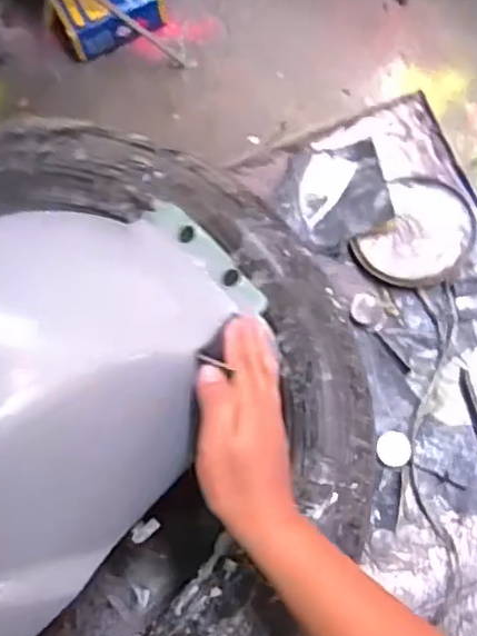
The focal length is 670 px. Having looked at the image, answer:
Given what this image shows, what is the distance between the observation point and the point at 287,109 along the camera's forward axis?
1772mm

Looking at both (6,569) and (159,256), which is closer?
(6,569)

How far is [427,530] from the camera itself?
721 mm

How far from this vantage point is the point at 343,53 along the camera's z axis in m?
1.87

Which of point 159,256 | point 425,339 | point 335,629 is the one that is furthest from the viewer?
point 425,339

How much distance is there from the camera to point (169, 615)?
54.4 cm

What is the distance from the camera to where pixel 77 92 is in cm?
184.8

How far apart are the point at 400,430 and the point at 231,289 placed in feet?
1.05

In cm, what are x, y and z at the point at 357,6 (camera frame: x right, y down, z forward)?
(32.1, -79.3, 190.9)

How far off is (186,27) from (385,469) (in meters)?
1.49

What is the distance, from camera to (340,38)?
188.7 cm

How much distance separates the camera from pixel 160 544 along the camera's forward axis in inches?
29.84

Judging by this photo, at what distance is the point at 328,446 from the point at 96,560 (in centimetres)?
21.7

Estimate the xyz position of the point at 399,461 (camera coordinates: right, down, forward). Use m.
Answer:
(0.188, 0.168, 0.747)

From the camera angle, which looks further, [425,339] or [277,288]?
[425,339]

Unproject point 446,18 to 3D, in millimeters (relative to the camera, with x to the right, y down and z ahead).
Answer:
(547, -755, 1863)

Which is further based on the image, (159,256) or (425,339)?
(425,339)

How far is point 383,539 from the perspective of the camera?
72.6 cm

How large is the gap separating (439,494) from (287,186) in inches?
17.34

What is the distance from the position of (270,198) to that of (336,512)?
481 millimetres

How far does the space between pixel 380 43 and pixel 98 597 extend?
1633 millimetres

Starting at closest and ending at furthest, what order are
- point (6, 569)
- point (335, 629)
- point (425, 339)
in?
point (335, 629)
point (6, 569)
point (425, 339)

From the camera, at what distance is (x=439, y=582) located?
2.287 feet
